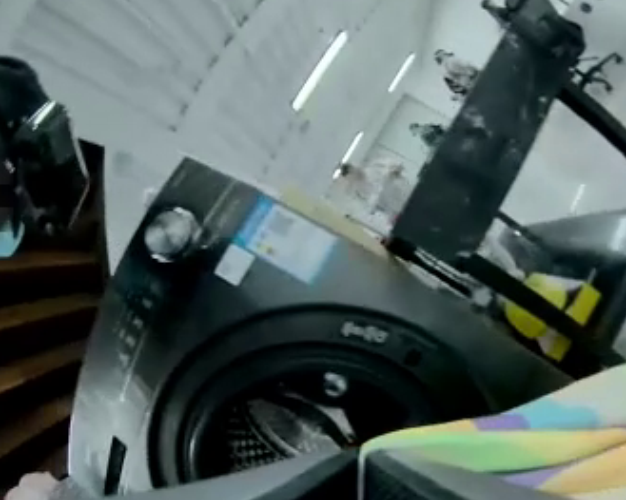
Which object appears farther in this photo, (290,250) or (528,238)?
(528,238)

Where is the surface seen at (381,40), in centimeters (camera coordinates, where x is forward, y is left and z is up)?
(427.9, -96.9, 348.2)

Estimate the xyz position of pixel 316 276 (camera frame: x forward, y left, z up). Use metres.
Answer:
(0.318, -0.004, -0.029)

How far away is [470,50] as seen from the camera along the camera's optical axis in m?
4.08

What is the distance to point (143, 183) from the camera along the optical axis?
178.4 centimetres

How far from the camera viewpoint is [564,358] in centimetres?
46.3

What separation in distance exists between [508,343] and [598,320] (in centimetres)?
39.8

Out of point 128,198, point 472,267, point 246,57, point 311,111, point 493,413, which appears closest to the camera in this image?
point 493,413

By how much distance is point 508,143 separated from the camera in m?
0.43

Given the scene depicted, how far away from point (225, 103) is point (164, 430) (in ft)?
9.96

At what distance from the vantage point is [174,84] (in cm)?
216.5

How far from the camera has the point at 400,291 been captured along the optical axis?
1.015 ft

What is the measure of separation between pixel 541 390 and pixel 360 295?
10.76 inches

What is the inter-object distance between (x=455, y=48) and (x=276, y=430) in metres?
5.91

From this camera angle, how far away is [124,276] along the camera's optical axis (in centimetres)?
35.6

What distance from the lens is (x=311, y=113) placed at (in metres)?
4.09

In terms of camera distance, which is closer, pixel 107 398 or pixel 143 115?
pixel 107 398

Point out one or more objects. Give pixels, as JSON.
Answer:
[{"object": "cloth", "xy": [619, 430]}]
